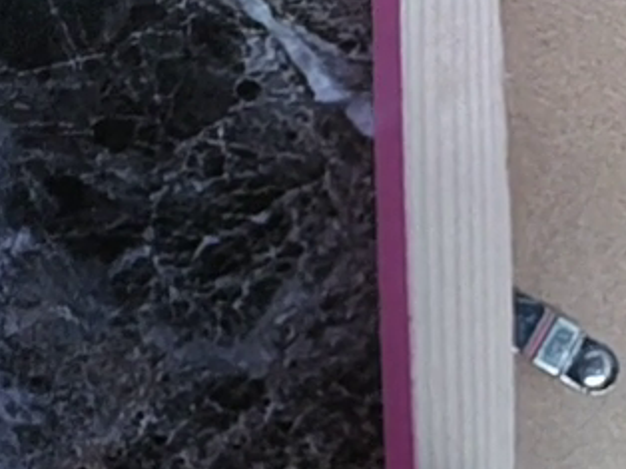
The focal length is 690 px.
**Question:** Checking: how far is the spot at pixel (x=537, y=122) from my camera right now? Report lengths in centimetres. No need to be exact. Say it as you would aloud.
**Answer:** Eleven centimetres.

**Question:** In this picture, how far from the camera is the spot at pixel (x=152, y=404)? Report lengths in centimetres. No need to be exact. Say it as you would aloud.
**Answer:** Ten centimetres.

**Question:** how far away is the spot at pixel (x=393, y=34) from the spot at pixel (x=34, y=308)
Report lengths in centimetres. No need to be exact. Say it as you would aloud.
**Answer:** Seven centimetres.

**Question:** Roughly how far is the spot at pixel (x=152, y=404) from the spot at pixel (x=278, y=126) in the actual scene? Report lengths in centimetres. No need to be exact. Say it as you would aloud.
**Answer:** Five centimetres.

